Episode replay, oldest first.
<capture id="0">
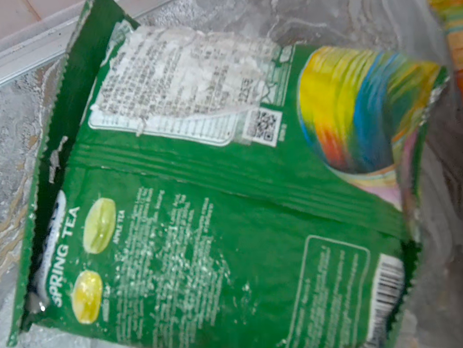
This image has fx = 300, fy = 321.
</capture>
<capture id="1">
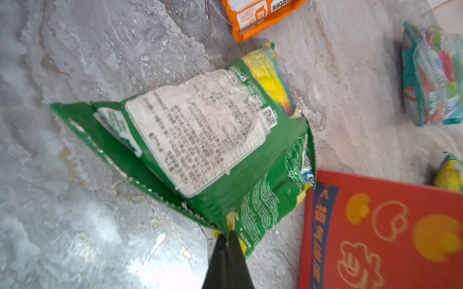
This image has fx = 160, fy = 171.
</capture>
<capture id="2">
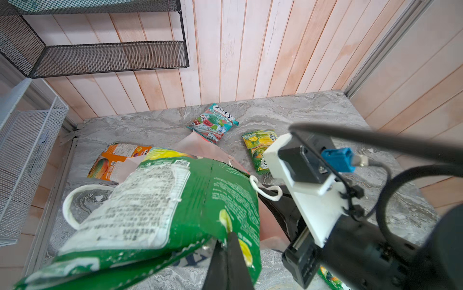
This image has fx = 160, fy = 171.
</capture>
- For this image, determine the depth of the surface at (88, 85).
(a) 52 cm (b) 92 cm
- (a)
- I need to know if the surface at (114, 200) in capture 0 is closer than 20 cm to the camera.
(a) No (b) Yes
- (b)
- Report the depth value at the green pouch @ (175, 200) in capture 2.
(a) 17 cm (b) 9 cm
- (b)
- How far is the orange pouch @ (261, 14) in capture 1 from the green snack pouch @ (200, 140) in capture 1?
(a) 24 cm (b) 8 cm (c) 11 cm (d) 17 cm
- (c)
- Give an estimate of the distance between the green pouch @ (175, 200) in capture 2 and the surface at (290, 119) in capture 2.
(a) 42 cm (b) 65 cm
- (b)
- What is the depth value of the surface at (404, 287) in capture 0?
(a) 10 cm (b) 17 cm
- (a)
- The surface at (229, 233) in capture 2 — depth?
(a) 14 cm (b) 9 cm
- (b)
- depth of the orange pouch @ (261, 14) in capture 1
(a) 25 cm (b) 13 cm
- (b)
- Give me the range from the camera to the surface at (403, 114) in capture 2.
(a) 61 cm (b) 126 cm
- (a)
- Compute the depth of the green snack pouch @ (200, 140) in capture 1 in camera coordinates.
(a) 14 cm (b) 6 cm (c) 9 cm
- (c)
